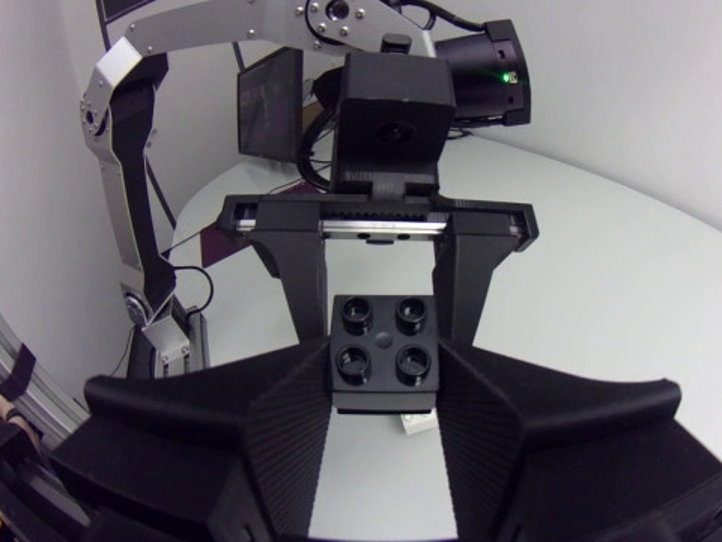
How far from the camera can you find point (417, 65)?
10.9 centimetres

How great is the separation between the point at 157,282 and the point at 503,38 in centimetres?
46.7

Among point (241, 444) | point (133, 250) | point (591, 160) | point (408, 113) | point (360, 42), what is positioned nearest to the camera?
point (241, 444)

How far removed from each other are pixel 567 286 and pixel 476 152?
57.9cm

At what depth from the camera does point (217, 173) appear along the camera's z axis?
8.880 ft

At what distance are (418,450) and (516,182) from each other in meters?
0.60

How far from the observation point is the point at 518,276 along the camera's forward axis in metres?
0.46

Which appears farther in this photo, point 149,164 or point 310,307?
point 149,164

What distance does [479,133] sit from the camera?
973 mm

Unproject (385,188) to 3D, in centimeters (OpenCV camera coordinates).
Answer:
(1.1, -3.6, 14.9)

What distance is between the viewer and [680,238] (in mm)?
399

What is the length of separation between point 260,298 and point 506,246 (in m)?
0.50

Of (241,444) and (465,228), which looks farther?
(465,228)

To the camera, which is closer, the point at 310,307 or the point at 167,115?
the point at 310,307

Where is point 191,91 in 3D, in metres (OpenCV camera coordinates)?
(-1.410, -1.425, 2.261)

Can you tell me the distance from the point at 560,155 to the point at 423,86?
809 mm

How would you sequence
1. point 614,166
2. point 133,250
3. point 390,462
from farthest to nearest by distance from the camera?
point 614,166 > point 133,250 > point 390,462

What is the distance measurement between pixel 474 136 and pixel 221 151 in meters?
2.33

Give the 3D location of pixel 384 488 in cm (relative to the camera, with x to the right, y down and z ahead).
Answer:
(1.8, 21.0, 28.2)

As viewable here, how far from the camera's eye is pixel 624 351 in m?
0.30

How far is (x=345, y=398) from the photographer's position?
0.10 m

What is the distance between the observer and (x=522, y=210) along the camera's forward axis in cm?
16.1

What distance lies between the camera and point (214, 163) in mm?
2652
